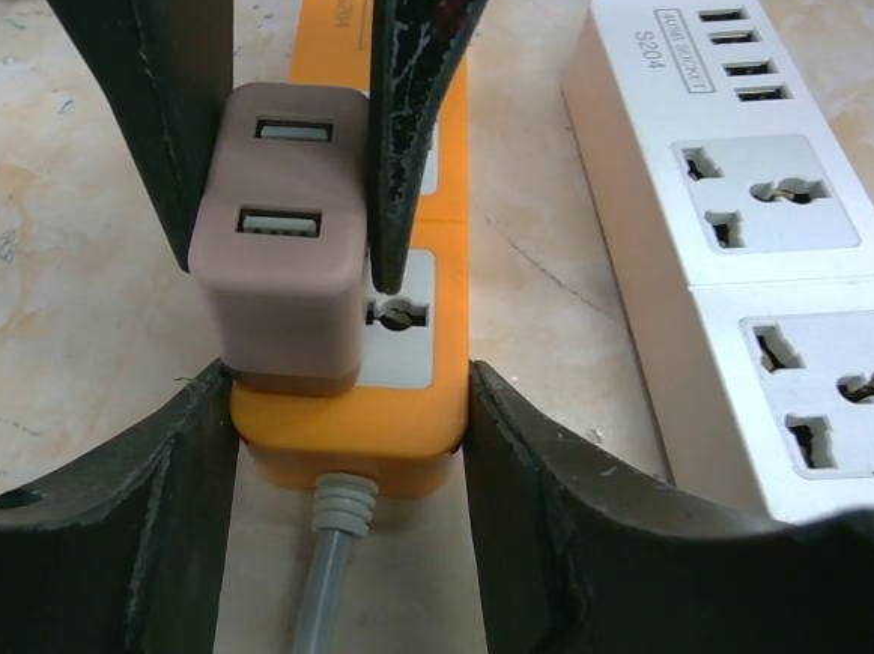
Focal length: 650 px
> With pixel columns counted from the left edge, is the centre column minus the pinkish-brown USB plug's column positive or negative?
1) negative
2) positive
2) positive
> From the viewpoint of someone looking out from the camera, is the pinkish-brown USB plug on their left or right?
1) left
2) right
1) left
